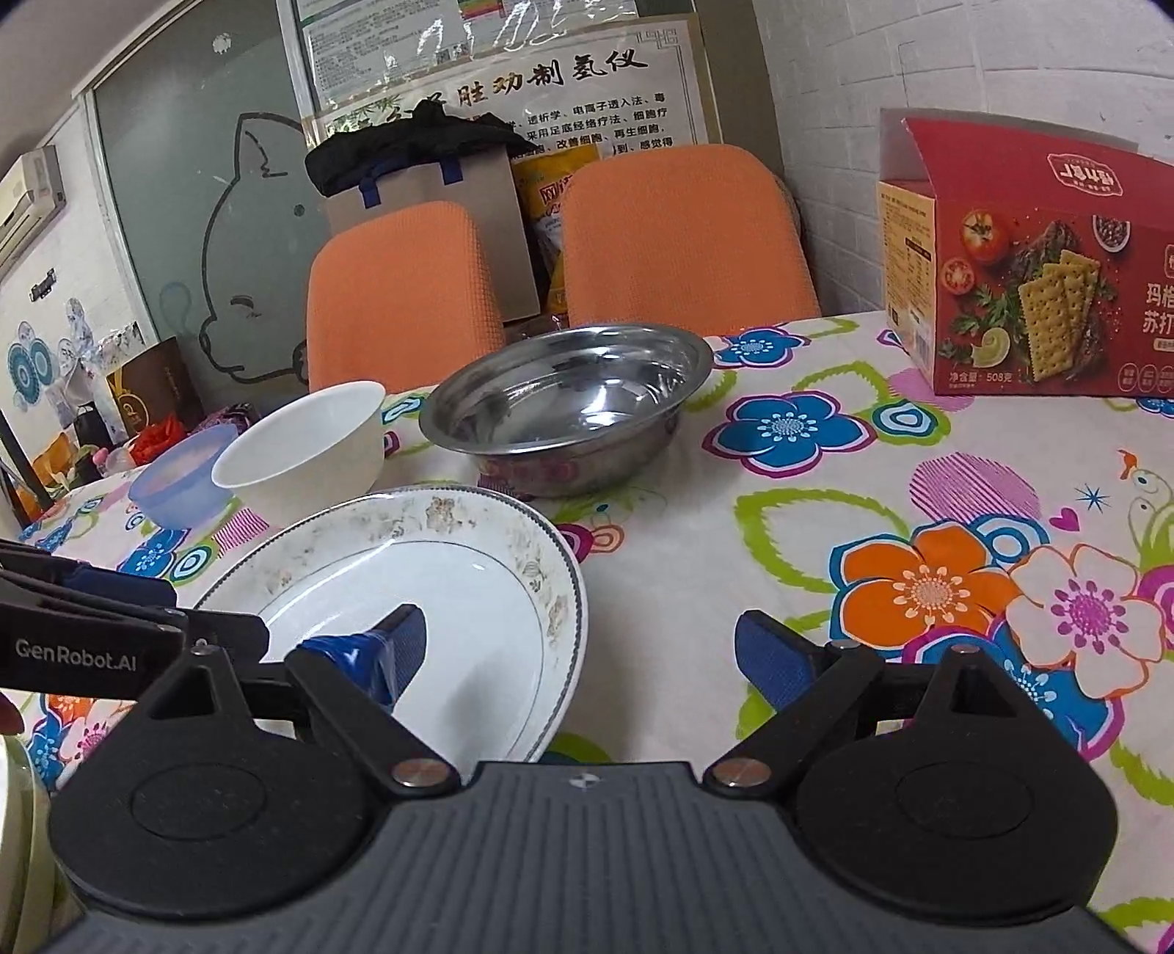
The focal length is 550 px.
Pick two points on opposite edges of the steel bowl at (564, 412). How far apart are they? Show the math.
Real size ~ 11.7 cm
Edges: (432, 441), (701, 385)
Size in the image = sqrt((701 - 432)**2 + (441 - 385)**2) = 275 px
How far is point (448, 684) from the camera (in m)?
0.17
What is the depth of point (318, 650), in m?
0.09
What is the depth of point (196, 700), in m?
0.07
